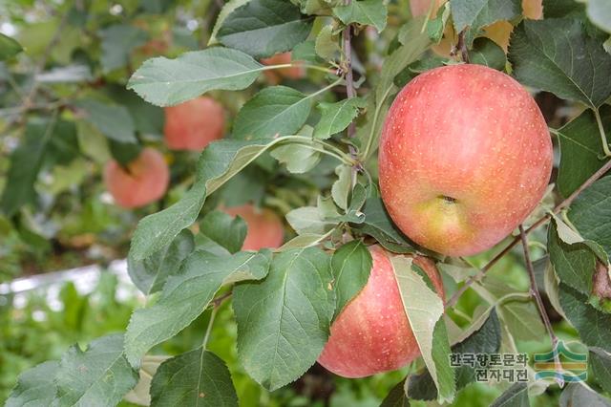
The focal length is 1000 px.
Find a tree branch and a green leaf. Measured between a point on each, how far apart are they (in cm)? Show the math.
Tree branch: at (539, 301), depth ≈ 52.7 cm
Green leaf: at (427, 323), depth ≈ 48.3 cm
Offset in the image plane ≈ 6.5 cm
Depth offset = 52.7 - 48.3 = 4.4 cm
Distance = sqrt(offset in the image plane^2 + depth offset^2) = sqrt(6.5^2 + 4.4^2) = 7.8 cm
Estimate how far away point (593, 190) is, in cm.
49.3
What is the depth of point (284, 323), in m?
0.467
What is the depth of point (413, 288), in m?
0.494
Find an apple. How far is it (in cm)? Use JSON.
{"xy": [462, 158], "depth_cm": 45.5}
